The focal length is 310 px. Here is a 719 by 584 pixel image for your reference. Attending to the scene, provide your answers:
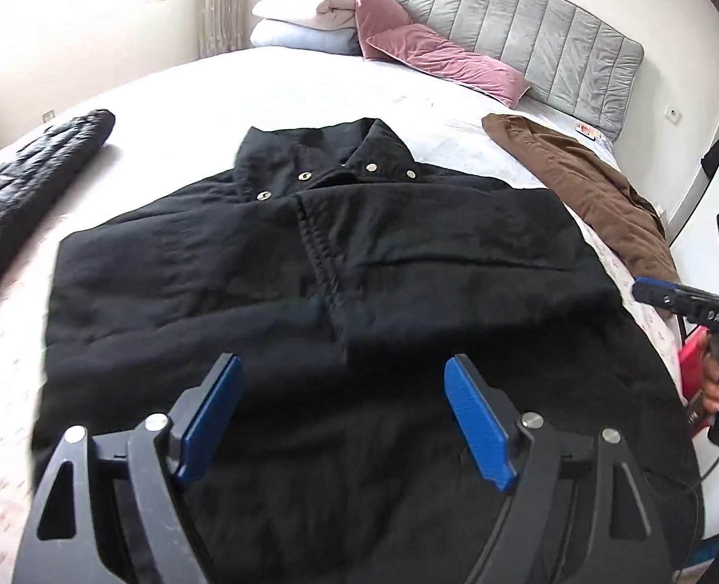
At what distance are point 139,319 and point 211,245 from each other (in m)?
0.08

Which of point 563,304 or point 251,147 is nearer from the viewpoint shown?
point 563,304

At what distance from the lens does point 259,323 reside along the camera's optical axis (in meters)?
0.19

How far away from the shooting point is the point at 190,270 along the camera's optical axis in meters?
0.21

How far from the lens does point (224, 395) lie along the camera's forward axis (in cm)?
9.3

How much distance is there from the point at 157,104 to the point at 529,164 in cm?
85.5

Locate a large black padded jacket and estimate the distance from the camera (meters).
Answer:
[263, 284], 0.212 meters

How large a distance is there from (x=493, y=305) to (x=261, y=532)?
0.704ft

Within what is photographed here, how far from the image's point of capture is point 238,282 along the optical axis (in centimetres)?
20.9

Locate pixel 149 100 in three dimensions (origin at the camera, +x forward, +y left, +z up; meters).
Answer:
(0.556, 0.552, 0.507)

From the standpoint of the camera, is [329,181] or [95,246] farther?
[329,181]

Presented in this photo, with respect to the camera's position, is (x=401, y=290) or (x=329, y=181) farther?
(x=329, y=181)

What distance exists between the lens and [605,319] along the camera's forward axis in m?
0.25

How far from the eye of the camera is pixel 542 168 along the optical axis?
19.03 inches

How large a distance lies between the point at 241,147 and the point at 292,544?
1.267 feet

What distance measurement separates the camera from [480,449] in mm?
79

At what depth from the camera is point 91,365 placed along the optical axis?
14.0cm

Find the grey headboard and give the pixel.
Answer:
[530, 37]

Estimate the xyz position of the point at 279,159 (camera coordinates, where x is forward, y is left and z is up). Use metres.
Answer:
(0.320, 0.090, 0.151)
